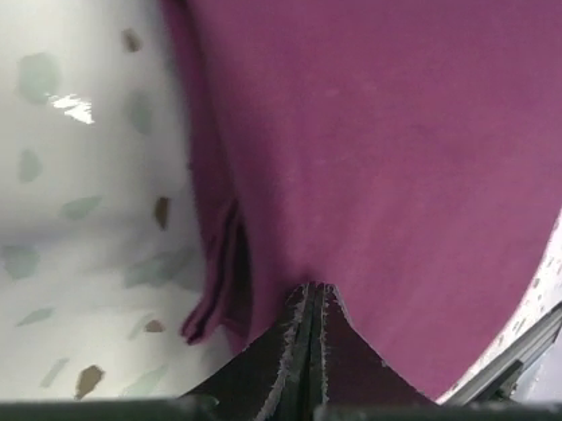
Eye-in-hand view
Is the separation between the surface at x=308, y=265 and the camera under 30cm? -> yes
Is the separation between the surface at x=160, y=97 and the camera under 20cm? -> yes
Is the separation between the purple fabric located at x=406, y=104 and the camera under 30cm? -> yes
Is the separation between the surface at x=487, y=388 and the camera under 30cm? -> no
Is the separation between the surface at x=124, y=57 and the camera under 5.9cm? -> no
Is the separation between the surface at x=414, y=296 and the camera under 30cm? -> yes
